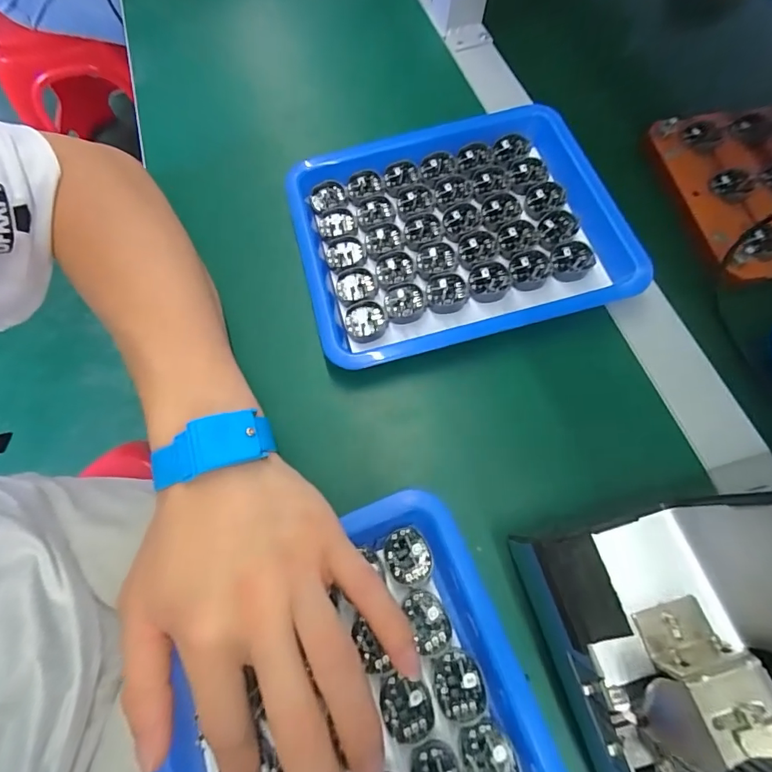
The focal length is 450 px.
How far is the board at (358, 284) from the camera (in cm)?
31.3
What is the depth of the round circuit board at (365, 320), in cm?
30.2
